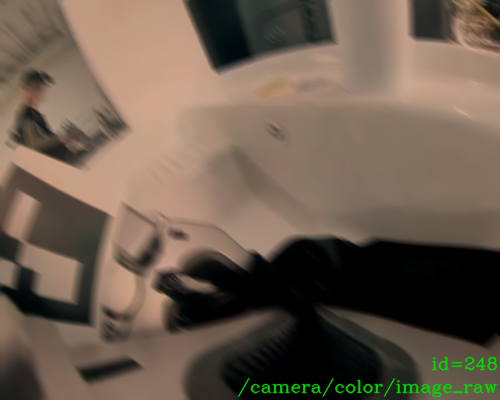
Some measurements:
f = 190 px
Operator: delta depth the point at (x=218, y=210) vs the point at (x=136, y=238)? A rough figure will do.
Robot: By about 17 cm.
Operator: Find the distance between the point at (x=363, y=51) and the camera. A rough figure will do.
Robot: The depth is 9 cm.
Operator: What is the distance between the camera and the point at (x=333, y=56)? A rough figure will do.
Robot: Around 16 cm.
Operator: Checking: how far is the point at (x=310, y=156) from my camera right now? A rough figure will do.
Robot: Looks like 17 cm.
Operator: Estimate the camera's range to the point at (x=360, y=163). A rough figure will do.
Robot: The depth is 13 cm.
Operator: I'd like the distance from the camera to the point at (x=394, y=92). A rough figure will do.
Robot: I'd say 9 cm.
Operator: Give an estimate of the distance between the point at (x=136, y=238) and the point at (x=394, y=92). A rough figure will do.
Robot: Close to 19 cm.
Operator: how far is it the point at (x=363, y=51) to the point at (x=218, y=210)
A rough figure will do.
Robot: Estimated: 25 cm.
